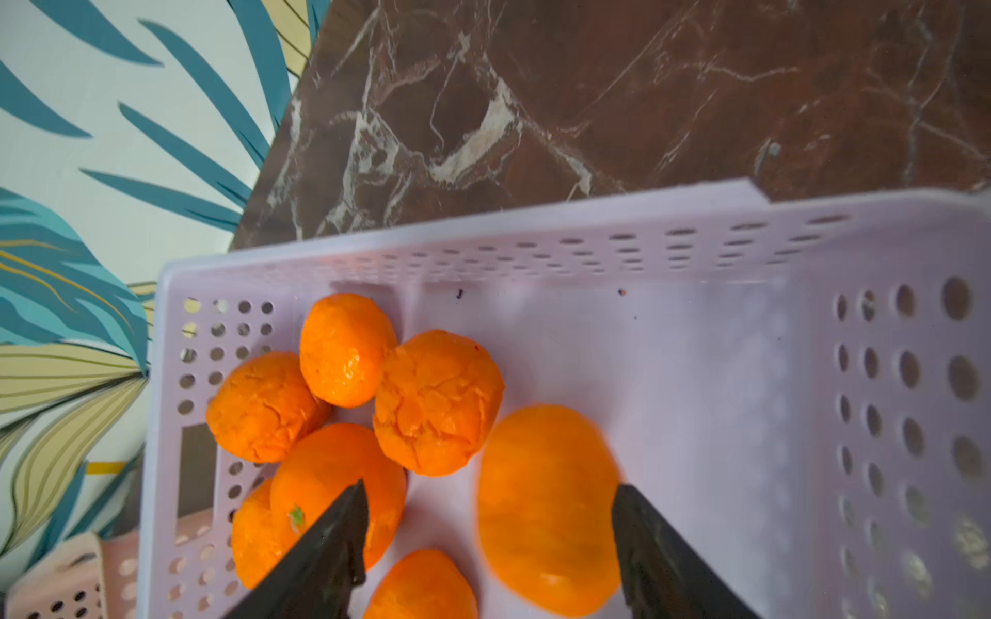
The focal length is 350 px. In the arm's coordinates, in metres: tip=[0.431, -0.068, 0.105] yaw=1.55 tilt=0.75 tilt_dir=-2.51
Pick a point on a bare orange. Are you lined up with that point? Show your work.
Bare orange: pixel (349, 336)
Spot straight below the gripper: (573, 437)
Error right in the picture ≈ -0.108 m
Error up in the picture ≈ 0.044 m
Picture right, in the arm's axes = (cos(yaw), sin(yaw)) = (cos(1.55), sin(1.55)) = (0.021, 1.000)
Picture up, in the arm's axes = (-sin(yaw), cos(yaw)) = (-1.000, 0.021)
Move = error right × picture right + error up × picture up = -0.108 × (0.021, 1.000) + 0.044 × (-1.000, 0.021) = (-0.046, -0.107) m
Target = tip + move = (0.431, -0.068) + (-0.046, -0.107) = (0.385, -0.175) m
Length of the move = √((-0.046)² + (-0.107)²) = 0.116 m
Lined up (within 0.02 m)? 0.116 ≥ 0.02, so no
